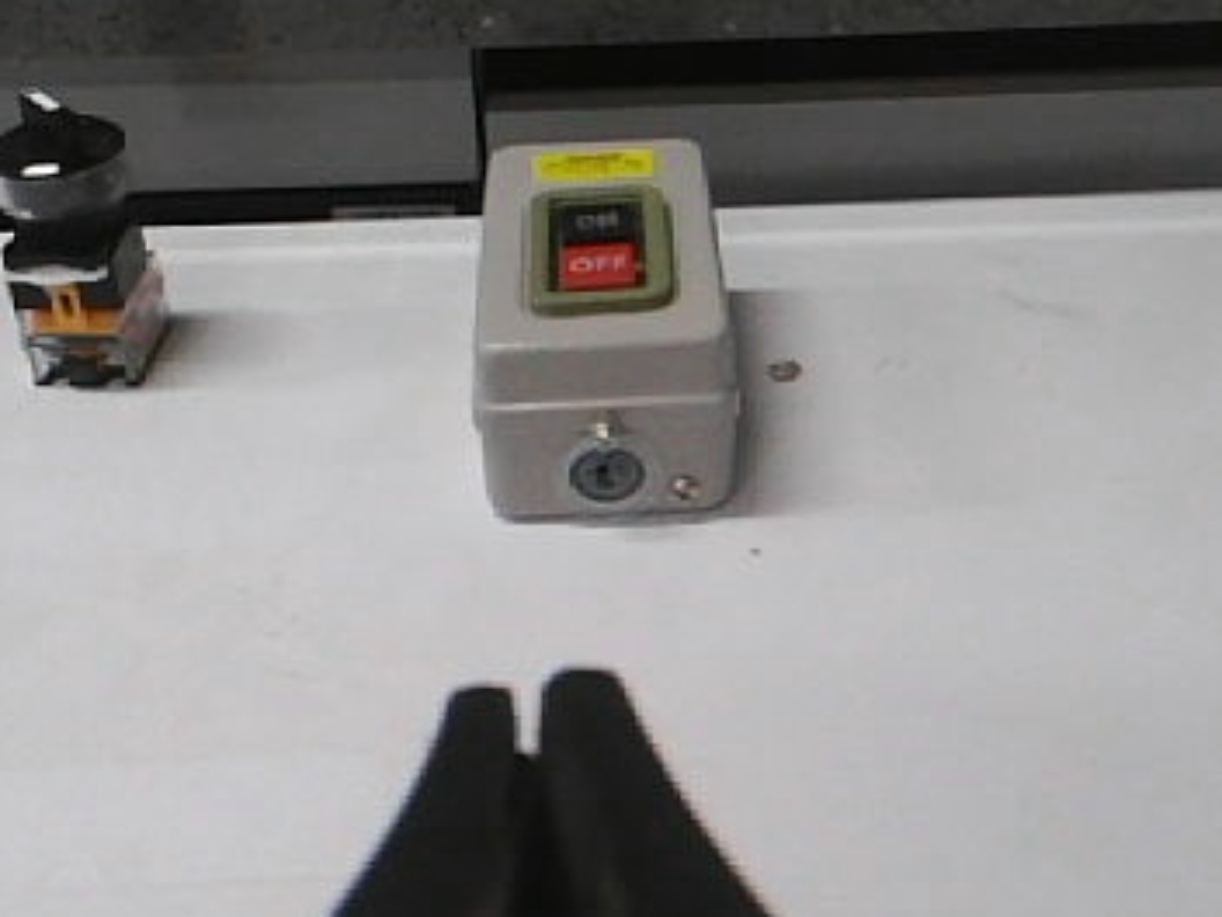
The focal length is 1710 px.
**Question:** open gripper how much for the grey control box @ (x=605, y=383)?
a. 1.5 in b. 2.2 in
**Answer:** b

